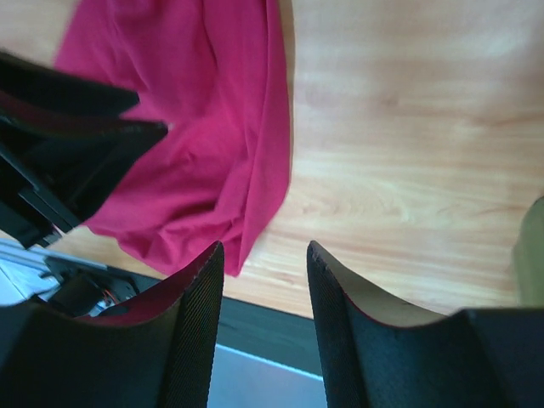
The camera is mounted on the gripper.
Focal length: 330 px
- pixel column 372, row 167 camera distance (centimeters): 25
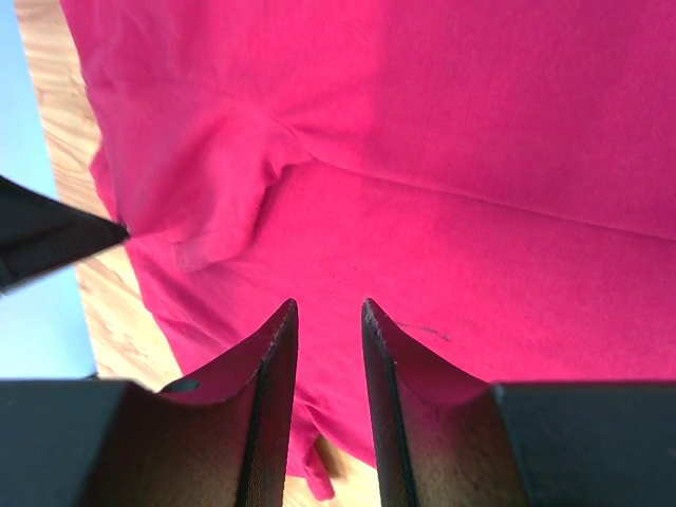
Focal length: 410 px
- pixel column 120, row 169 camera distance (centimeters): 31
